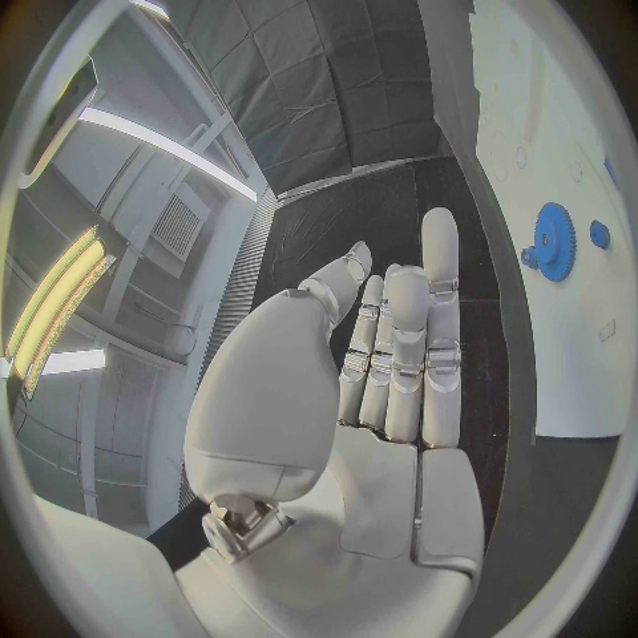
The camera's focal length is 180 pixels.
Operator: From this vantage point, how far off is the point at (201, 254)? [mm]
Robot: I'd say 1378 mm.
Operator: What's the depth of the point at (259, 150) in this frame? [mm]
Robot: Approximately 981 mm.
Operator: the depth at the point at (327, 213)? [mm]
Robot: Roughly 968 mm.
